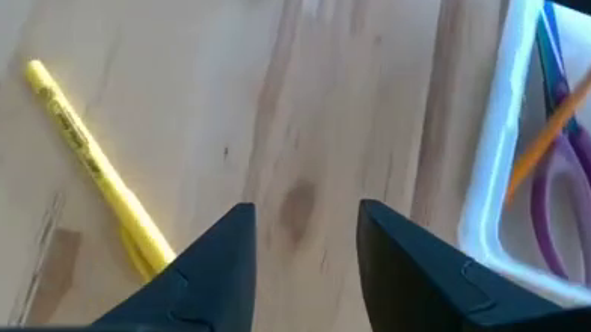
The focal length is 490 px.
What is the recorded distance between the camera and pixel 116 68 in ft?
0.77

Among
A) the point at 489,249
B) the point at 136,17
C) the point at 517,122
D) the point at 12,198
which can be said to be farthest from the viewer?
the point at 517,122

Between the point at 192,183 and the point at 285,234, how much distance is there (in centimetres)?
5.4

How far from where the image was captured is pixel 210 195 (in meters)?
0.24

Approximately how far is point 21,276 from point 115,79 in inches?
3.94

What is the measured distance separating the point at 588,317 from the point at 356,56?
0.25m

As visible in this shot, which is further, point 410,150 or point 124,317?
point 410,150

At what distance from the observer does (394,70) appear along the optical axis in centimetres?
29.1

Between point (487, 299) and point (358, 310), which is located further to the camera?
point (358, 310)

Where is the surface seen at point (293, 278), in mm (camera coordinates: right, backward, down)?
(-2, -251, 56)

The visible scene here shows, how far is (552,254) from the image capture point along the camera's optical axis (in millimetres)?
298

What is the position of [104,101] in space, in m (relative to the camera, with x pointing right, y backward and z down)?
(-0.093, -0.231, -0.031)

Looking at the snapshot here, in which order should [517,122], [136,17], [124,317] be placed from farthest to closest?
[517,122] → [136,17] → [124,317]

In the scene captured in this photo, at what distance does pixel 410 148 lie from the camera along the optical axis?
0.943 ft

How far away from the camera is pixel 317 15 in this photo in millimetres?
279

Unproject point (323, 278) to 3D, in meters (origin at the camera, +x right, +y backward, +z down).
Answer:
(0.014, -0.257, 0.057)

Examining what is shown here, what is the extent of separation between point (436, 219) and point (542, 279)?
0.07m

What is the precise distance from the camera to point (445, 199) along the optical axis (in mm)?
290

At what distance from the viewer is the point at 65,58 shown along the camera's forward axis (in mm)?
227

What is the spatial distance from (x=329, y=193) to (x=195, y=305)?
205 millimetres

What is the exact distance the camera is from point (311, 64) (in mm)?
273

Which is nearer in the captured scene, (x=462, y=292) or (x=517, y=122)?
(x=462, y=292)

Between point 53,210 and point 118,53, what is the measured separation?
0.08m
